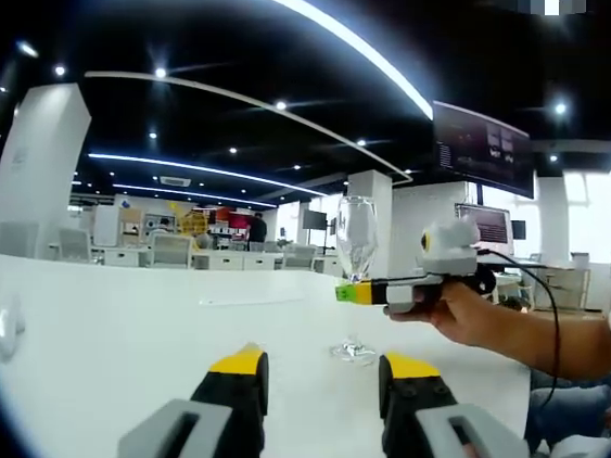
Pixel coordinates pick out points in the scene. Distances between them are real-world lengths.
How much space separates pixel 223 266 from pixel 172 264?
585mm

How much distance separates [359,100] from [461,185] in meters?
3.204

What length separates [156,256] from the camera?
1.946m

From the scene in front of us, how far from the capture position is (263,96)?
2763 mm

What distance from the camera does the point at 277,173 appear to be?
5612mm

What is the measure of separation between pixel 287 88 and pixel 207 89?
1.019m

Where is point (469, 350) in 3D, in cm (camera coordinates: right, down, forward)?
(27.4, 20.0, 27.3)

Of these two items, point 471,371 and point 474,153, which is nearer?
point 471,371

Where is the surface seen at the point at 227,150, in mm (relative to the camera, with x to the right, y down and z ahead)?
(-1632, -1649, 4417)

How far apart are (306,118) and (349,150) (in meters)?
1.453

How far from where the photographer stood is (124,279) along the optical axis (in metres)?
0.596

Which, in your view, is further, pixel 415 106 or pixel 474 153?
pixel 415 106

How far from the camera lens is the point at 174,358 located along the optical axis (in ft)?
0.749

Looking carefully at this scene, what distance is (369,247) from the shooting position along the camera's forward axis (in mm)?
297

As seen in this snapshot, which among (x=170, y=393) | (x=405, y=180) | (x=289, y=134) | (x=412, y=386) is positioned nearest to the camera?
(x=412, y=386)

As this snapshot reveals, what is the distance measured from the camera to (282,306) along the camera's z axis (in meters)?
0.565

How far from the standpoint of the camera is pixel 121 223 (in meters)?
1.844

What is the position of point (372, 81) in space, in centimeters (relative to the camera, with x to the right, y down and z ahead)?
(81.0, -186.1, 237.1)

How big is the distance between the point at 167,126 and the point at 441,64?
4228 mm

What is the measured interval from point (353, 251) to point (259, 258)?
2.508m

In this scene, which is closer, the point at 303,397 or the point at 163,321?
the point at 303,397

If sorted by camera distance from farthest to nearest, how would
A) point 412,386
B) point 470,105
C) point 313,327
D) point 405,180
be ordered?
point 405,180, point 470,105, point 313,327, point 412,386

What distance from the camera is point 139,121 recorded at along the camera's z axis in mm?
2945
